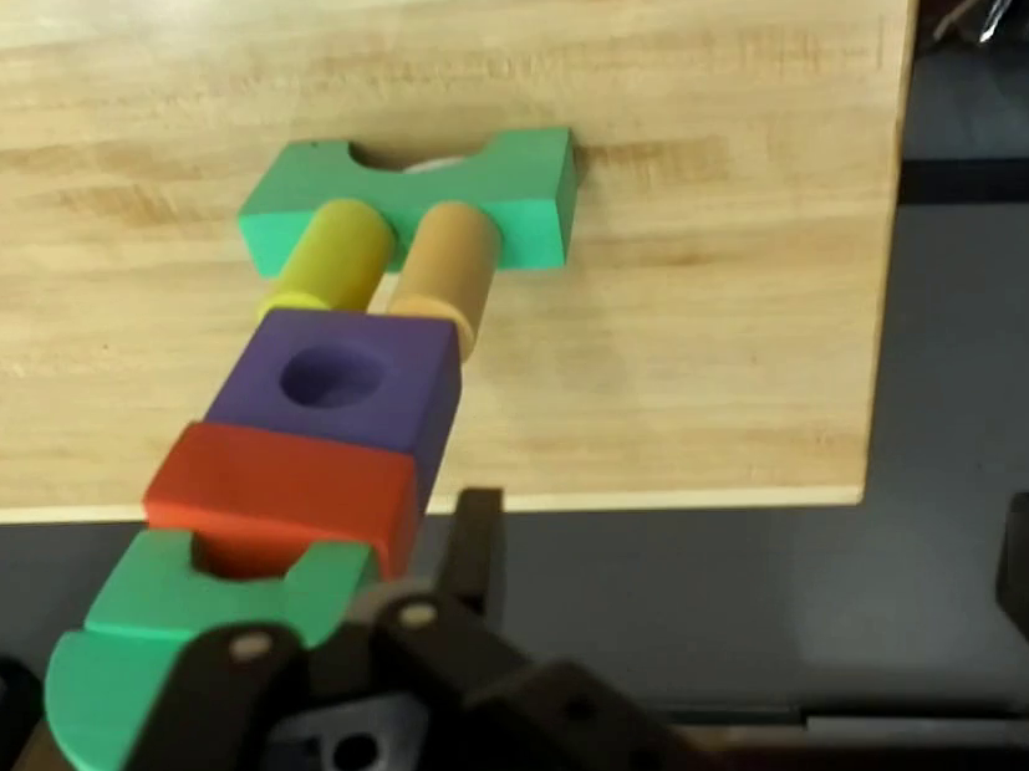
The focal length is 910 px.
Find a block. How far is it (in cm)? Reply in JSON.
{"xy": [269, 493], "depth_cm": 28.4}
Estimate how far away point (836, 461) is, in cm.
63.2
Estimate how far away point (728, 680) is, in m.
2.829
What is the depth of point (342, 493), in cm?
28.7
